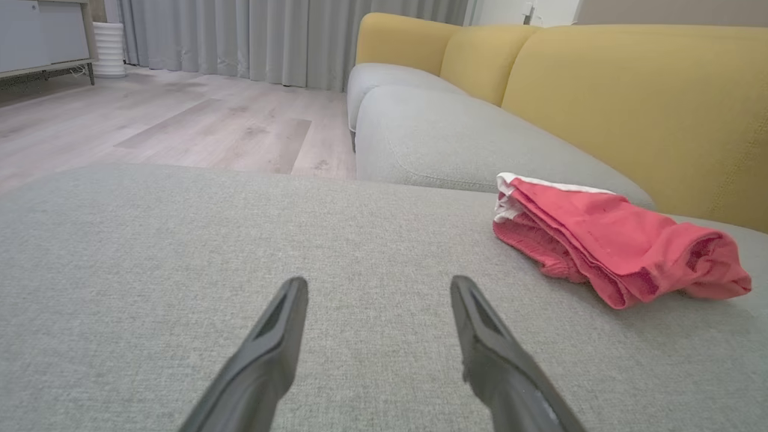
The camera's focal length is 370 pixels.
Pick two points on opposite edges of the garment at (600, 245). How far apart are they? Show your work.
Actual size ≈ 20.1 cm
Edge pixels: (496, 208), (738, 295)
Size in pixels = √((738 - 496)² + (295 - 208)²) = 257 px
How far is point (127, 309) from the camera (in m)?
0.21
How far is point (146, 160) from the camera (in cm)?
138.5
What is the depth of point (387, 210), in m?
0.36
